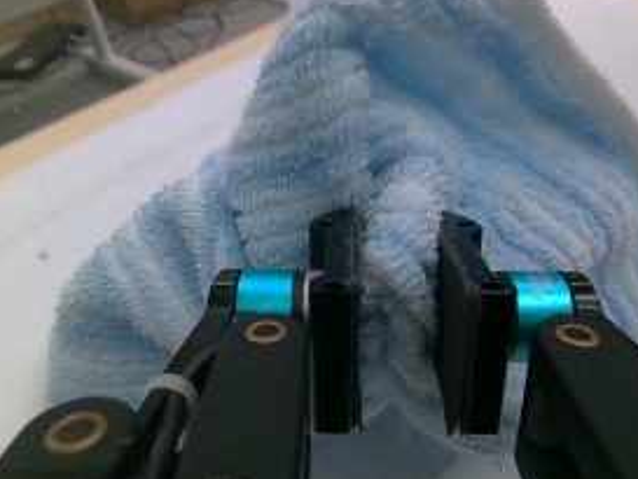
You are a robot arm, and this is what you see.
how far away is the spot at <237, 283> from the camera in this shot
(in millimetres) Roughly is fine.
~85mm
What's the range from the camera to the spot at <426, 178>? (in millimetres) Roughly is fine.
~131mm
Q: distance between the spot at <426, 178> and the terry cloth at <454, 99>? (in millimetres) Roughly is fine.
~39mm
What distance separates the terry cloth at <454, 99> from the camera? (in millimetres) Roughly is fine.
~155mm
